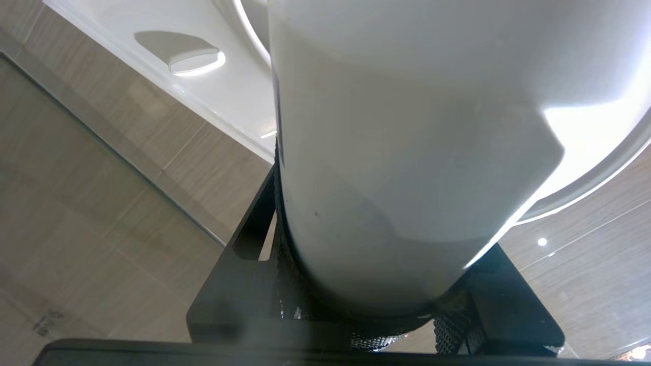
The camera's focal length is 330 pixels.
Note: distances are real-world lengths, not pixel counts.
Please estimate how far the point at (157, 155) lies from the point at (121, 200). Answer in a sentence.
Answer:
The estimated distance from the point at (121, 200) to the point at (157, 155) is 10.2 cm.
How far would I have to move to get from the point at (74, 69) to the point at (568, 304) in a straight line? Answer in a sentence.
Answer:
The distance of the point at (74, 69) from the point at (568, 304) is about 97.5 cm.
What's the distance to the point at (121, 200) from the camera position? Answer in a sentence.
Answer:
As far as I can tell, the point at (121, 200) is 58.1 cm from the camera.
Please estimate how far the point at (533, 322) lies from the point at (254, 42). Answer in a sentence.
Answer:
The point at (533, 322) and the point at (254, 42) are 23.5 cm apart.
